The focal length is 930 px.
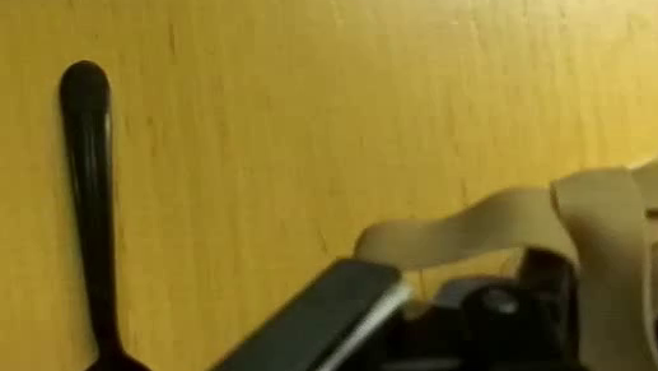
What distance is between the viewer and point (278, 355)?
4.48 inches

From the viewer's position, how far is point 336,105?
342 millimetres

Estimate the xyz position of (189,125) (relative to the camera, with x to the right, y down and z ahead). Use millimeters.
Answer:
(-49, -22, 342)

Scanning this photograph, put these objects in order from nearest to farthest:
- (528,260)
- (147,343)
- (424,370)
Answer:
(424,370) → (528,260) → (147,343)

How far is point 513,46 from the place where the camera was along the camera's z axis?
34.2cm

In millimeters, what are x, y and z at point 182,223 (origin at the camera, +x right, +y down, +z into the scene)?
(-51, 13, 340)

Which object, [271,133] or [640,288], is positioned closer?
[640,288]

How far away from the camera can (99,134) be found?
336mm

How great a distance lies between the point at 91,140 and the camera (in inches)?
13.20

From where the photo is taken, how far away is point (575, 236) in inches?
5.74

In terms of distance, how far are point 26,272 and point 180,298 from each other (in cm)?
5.3

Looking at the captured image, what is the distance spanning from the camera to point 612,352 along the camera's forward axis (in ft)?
0.457

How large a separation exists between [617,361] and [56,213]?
245 millimetres

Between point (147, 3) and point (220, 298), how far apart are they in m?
0.109

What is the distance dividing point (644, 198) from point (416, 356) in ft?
0.172

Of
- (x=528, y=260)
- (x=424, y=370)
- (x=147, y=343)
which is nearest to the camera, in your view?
(x=424, y=370)

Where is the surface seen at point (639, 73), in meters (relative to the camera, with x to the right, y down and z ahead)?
(0.117, -0.042, 0.342)

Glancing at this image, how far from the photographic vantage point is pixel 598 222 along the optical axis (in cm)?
14.5

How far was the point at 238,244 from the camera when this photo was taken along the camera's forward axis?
13.36 inches

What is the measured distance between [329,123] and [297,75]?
21mm

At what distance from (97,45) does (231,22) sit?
0.048 meters

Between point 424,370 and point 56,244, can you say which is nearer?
point 424,370

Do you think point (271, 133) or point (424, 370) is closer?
point (424, 370)
